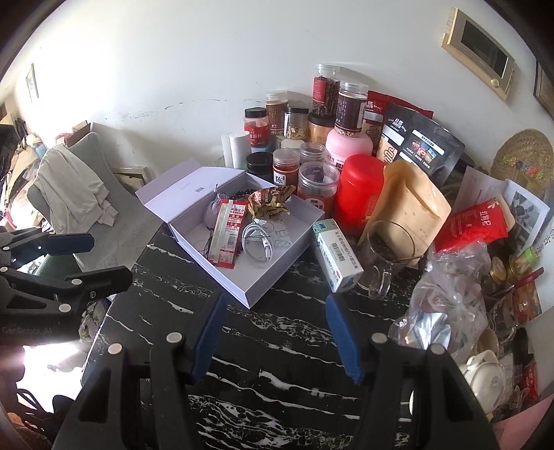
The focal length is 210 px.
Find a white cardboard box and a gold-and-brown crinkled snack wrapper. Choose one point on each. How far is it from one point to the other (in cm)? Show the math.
White cardboard box: pixel (179, 196), depth ≈ 47.0 cm
Gold-and-brown crinkled snack wrapper: pixel (266, 204), depth ≈ 38.0 cm
Offset across the image ≈ 21.8 cm
Depth offset = 47.0 − 38.0 = 9.0 cm
Straight-line distance = √(offset across the image² + depth offset²) = √(21.8² + 9.0²) = 23.6 cm
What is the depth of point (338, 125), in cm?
38.4
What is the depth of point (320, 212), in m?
0.414
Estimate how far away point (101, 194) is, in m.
0.707
